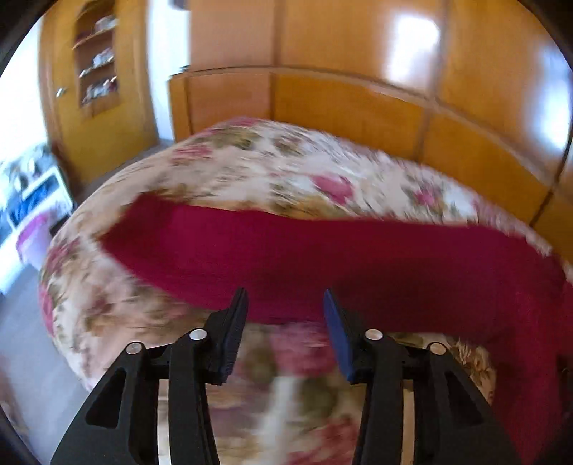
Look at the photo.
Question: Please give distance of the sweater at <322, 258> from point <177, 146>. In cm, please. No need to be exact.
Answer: 28

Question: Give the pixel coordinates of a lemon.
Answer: Lemon not found.

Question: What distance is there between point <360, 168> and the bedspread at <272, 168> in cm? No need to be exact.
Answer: 13

